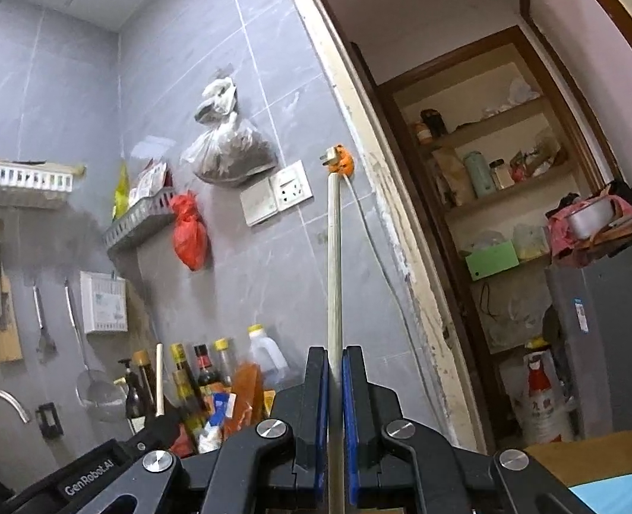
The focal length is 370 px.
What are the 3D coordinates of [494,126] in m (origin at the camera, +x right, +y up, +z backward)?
(0.983, 0.727, -1.763)

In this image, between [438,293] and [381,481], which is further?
[438,293]

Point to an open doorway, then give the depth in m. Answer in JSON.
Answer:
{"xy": [511, 223], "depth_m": 1.747}

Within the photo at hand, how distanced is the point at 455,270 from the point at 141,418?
59.27 inches

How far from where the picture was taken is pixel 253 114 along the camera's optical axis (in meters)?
0.82

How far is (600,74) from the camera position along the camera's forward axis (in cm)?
98.7

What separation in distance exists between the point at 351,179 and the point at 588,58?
1.28 meters

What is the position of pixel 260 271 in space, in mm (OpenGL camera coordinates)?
(-124, -32, -809)

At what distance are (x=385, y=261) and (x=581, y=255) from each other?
0.78 metres

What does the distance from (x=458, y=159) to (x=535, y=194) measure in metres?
0.47

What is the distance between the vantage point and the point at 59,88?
2.990 ft

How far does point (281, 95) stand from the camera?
0.79 m

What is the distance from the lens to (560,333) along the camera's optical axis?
4.022 feet

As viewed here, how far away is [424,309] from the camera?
2.132 feet

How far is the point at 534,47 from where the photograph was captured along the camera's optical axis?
59.20 inches

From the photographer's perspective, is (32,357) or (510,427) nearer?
(32,357)

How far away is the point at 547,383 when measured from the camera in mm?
1262

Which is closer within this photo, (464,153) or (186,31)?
(186,31)
